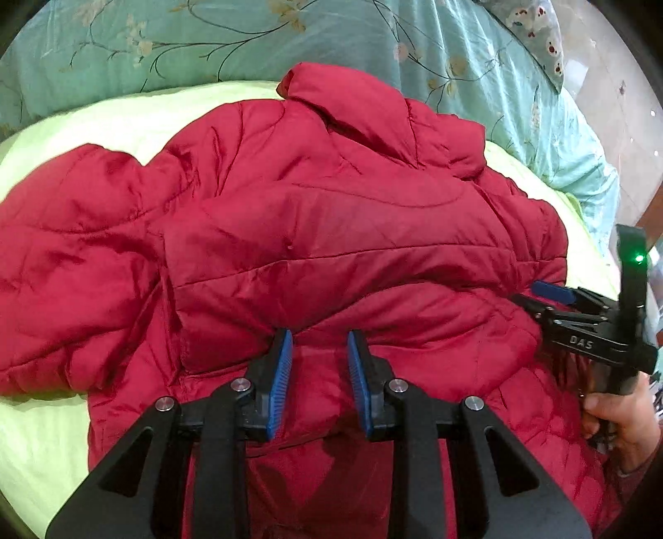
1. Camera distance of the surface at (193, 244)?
0.091 meters
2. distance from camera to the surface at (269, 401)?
0.071 meters
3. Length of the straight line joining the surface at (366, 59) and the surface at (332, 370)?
0.358 meters
